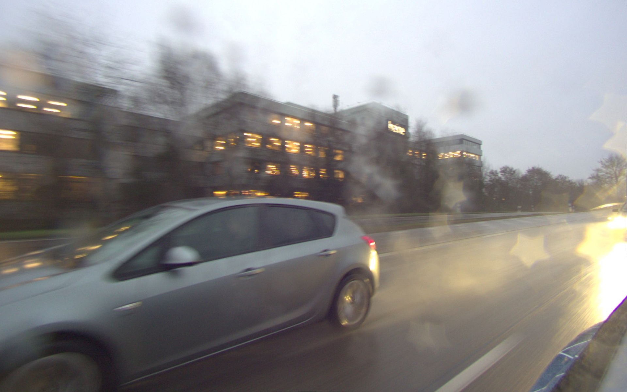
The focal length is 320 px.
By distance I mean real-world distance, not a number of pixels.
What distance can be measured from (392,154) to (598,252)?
28.2m

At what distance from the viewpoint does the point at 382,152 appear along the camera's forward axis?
3623cm

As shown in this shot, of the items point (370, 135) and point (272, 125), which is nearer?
point (272, 125)

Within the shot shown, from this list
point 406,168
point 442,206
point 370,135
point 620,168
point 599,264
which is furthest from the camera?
point 620,168

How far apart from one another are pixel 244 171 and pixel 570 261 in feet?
61.0

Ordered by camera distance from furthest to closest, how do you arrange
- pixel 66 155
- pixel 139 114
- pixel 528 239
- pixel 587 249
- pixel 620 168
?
pixel 620 168, pixel 139 114, pixel 66 155, pixel 528 239, pixel 587 249

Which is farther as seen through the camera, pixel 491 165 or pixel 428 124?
pixel 491 165

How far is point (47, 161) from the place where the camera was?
15.6 metres

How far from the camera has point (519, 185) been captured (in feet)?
239

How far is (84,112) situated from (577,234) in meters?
24.8

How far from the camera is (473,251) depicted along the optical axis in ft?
28.2

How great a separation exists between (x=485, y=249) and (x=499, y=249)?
0.41 meters

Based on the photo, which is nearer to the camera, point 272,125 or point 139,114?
point 139,114

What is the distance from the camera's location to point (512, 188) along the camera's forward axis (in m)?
67.8

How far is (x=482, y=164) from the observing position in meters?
56.9

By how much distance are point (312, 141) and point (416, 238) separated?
79.2ft

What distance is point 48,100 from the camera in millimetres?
15435

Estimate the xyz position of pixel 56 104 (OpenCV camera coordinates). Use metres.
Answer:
(-12.82, -4.29, 16.45)

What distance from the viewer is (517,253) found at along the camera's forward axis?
839 centimetres

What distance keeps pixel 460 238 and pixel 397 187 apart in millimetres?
28079

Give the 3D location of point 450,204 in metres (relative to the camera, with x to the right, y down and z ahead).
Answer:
(24.64, 1.94, 56.51)

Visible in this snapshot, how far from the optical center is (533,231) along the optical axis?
1378 centimetres

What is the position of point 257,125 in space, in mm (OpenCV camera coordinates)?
(-3806, -4748, 23902)
